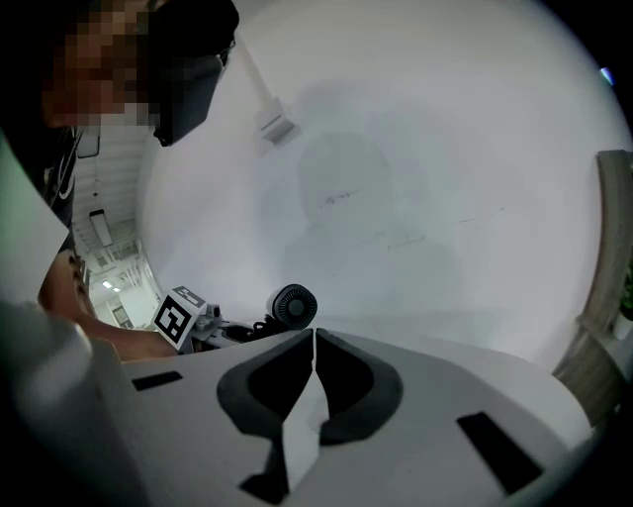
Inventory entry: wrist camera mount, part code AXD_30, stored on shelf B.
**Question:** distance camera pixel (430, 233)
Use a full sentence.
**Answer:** Pixel (430, 233) sits 24.7 centimetres from the camera.

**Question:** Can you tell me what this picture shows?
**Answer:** A wide-angle view shows black gripper jaws in front of a pale surface, with a person wearing a dark cap at the left, their face pixelated, and a cube with a black-and-white marker beside a round black object.

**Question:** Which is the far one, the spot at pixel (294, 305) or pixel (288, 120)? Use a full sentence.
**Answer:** In terms of distance to the camera, between the spot at pixel (294, 305) and pixel (288, 120) the larger belongs to pixel (288, 120).

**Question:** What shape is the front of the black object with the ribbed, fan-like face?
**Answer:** Its front is round.

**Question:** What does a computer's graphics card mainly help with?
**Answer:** Rendering images and video.

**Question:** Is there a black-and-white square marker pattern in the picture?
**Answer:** Yes, there is.

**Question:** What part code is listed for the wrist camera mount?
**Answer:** The listed part code is AXD_30.

